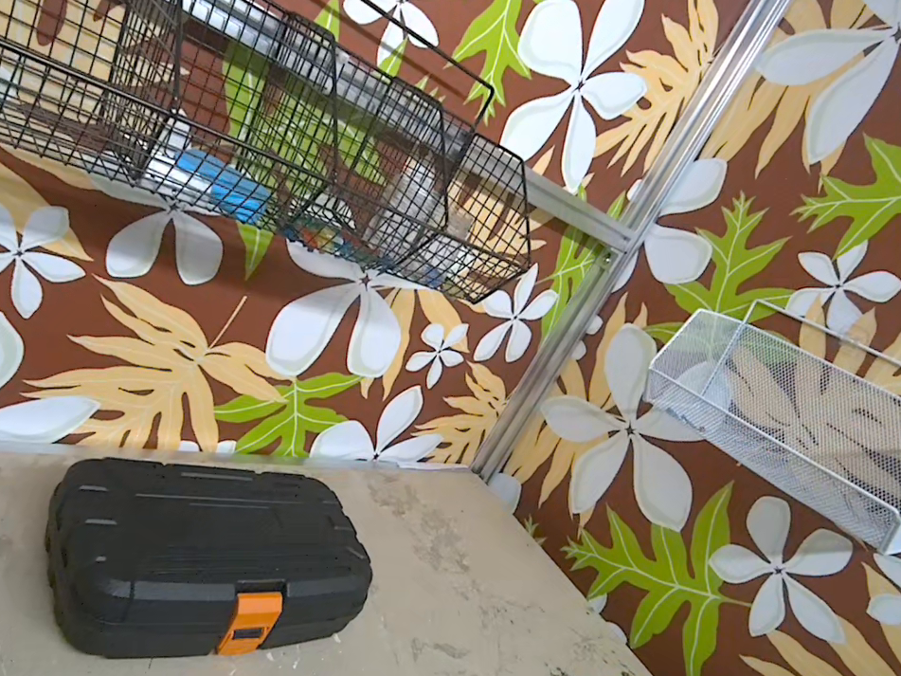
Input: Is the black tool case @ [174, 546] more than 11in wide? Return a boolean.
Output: false
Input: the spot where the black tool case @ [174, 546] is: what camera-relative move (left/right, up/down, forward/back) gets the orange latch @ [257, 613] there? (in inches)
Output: 2.1in to the left, 1.9in up and 0.5in back
